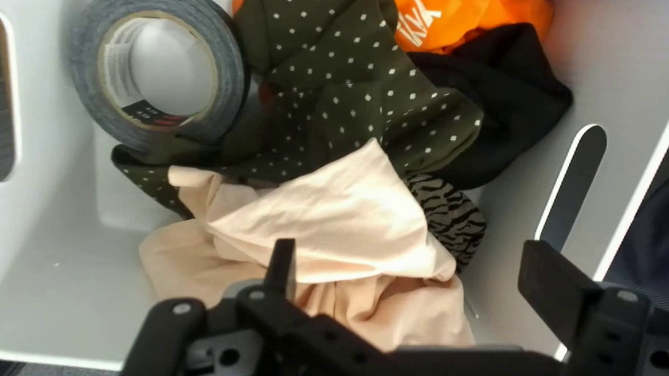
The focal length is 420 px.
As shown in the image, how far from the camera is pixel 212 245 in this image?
33.1cm

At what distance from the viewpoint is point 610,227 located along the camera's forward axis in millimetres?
247

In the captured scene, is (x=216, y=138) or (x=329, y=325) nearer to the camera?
(x=329, y=325)

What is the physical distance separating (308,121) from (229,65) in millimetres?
70

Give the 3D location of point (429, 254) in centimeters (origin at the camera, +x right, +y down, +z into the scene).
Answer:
(6.9, 4.9, 30.7)

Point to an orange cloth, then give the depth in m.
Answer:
(477, 10), 0.293 m

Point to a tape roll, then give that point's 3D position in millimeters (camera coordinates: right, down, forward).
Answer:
(87, 62), at (-171, -88, 292)

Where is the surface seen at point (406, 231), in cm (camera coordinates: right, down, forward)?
(5.0, 3.1, 29.2)

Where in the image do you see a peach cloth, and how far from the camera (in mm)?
[334,216], 280 mm

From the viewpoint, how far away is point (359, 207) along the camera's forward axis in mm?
279

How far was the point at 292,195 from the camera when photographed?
10.87 inches

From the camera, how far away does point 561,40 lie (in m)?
0.309

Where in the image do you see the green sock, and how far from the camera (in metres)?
[358,96], 0.278 metres

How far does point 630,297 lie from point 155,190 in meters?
0.326

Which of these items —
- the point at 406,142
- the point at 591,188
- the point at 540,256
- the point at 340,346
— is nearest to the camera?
the point at 340,346

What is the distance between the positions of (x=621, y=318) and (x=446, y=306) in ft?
0.789

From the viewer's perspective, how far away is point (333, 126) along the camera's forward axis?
29.0 cm

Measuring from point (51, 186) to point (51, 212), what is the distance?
0.023 metres

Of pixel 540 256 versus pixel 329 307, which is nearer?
pixel 540 256

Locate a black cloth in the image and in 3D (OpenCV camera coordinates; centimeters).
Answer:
(517, 96), at (12.9, -6.5, 29.9)

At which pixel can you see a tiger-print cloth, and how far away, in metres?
(449,221), 0.371 metres

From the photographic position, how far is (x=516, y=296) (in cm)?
32.3

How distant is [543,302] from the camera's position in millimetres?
143
